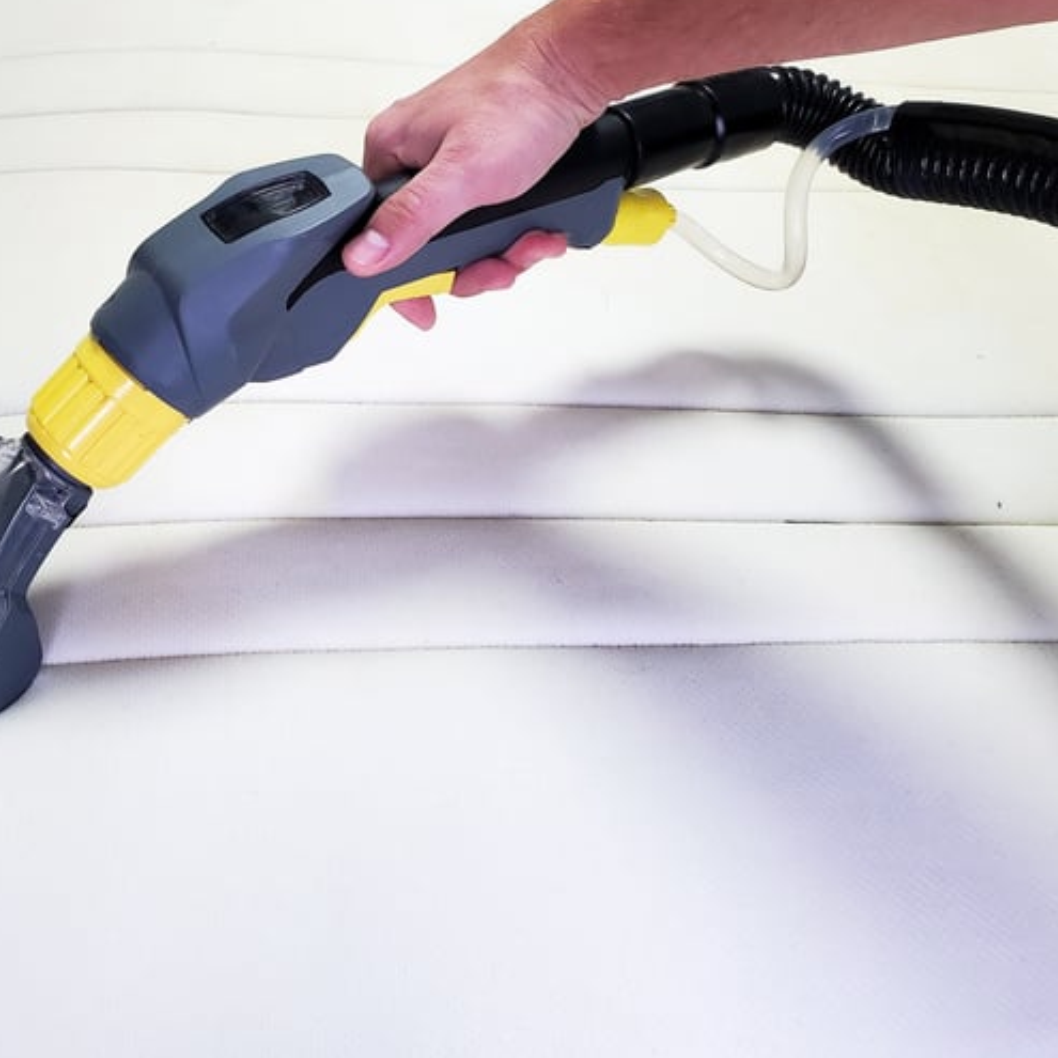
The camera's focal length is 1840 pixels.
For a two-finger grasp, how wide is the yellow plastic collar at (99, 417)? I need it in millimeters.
54 millimeters

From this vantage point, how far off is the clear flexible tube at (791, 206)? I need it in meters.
0.987 meters

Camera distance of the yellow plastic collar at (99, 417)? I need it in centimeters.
77.4 centimeters

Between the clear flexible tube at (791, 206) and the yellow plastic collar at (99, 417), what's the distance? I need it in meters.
0.421 meters

